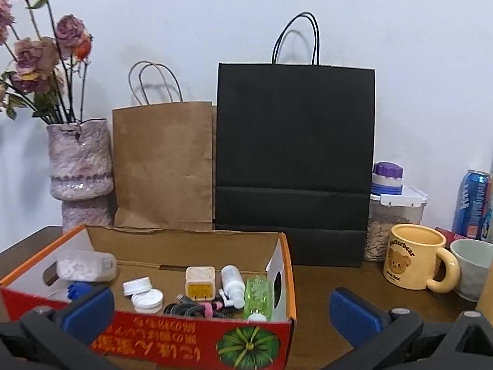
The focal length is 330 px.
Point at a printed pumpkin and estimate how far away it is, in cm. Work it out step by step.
Position in the image: (248, 347)
Opposite edges: (216, 348), (279, 348)
Apparent span = 279 - 216 = 63 px
Real span ≈ 5.8 cm
Distance = focal length * real span / apparent span = 330 * 5.8 / 63 = 30.4 cm
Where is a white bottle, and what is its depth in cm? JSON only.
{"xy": [233, 284], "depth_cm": 41.6}
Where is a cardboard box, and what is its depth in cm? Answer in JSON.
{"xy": [225, 345], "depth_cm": 28.8}
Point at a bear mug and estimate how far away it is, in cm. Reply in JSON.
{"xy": [415, 248], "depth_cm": 42.3}
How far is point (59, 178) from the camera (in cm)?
56.6
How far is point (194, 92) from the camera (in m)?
0.608
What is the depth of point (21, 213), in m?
0.765
